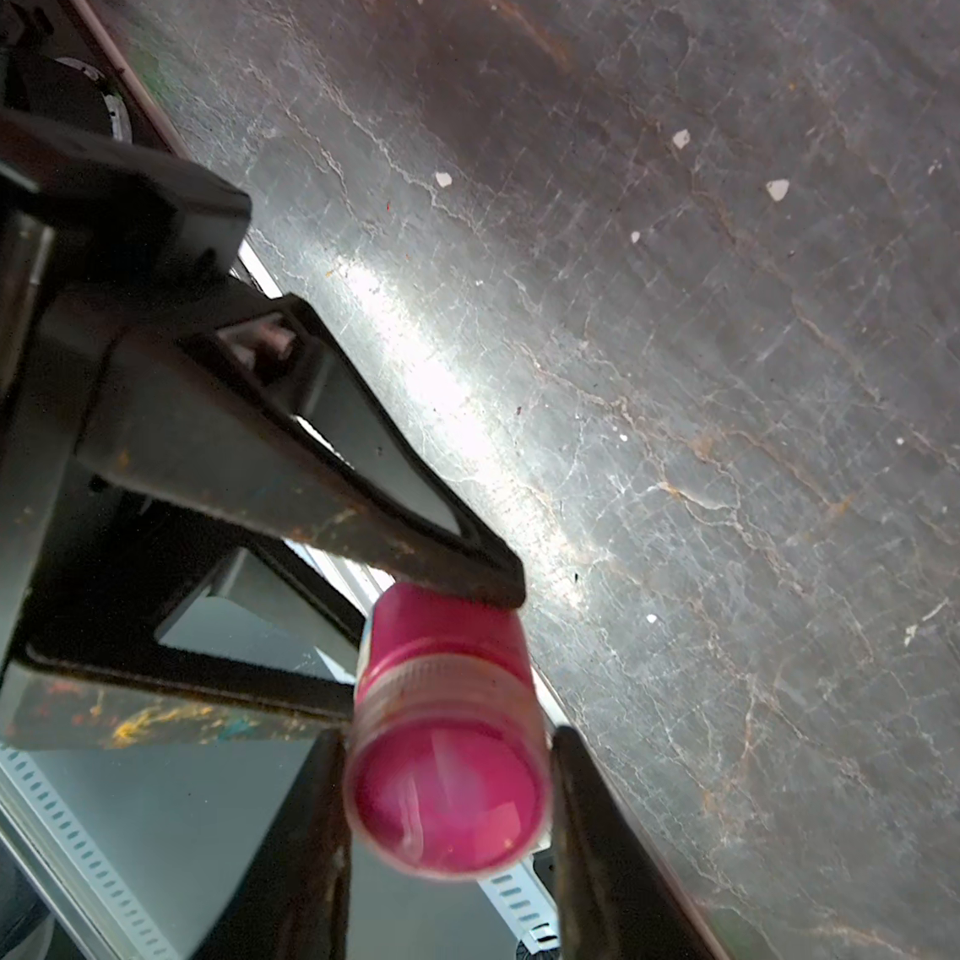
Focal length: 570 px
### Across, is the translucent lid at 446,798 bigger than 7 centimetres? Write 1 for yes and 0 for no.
0

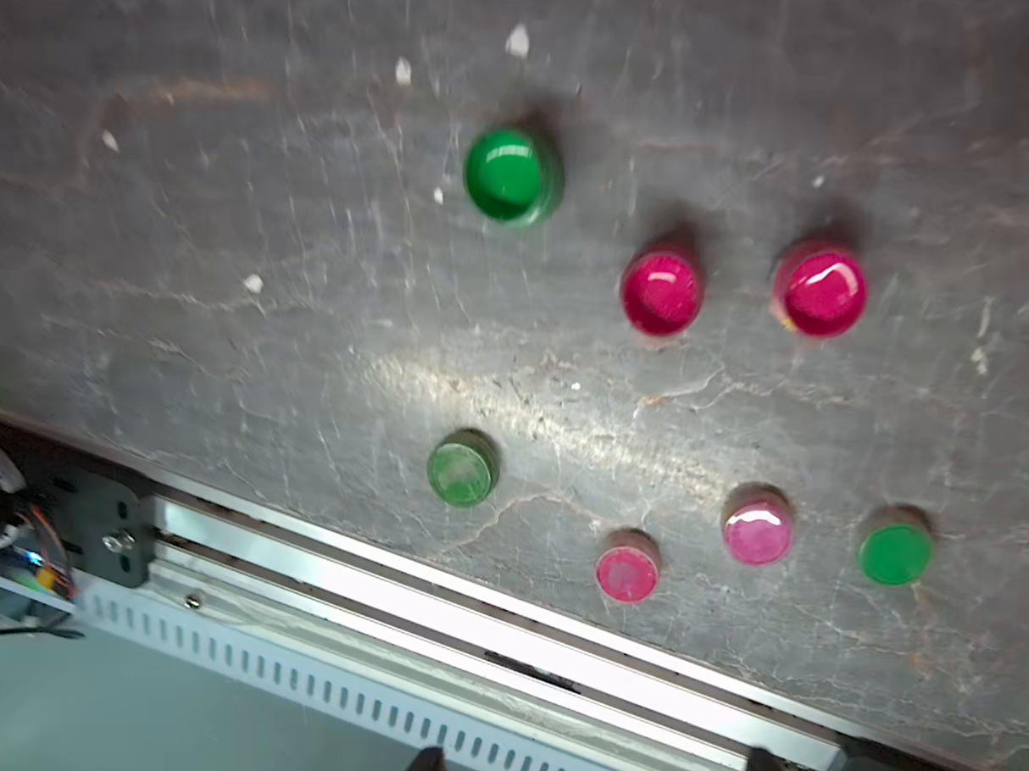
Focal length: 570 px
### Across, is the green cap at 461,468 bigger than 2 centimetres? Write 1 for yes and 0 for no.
1

